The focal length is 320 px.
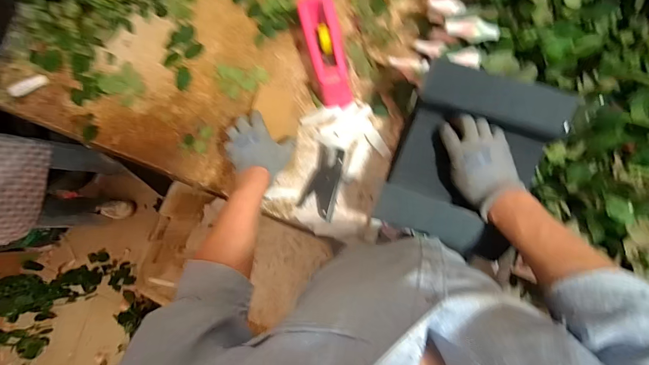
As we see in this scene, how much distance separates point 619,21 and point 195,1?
83.8 cm

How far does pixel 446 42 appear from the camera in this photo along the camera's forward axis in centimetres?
62.2

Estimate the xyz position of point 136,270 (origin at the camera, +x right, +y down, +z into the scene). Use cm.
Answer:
(-67.7, 31.5, 114.4)

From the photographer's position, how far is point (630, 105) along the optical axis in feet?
1.90

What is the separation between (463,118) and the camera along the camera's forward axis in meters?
0.49

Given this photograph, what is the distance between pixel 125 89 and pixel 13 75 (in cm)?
30.6

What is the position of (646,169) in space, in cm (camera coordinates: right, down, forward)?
(48.6, -1.9, 48.1)

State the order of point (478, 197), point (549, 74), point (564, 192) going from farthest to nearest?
point (549, 74) → point (564, 192) → point (478, 197)

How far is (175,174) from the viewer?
0.72 meters

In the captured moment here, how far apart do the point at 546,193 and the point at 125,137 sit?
2.864 ft

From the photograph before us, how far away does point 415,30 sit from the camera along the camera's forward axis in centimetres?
68.0

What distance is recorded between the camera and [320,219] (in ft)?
2.15

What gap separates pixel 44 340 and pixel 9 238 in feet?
1.28

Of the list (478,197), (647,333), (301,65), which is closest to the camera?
(647,333)

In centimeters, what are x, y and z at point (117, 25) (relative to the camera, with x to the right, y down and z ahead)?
(-50.4, -38.3, 77.4)

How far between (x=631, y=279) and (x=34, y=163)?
157.3cm

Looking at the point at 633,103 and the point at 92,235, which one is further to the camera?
the point at 92,235

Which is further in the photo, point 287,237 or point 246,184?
point 287,237

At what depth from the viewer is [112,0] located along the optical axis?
767mm

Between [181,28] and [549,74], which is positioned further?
[181,28]

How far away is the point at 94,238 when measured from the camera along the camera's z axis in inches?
62.58

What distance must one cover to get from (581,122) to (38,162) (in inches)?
61.46

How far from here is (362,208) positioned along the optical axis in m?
0.67
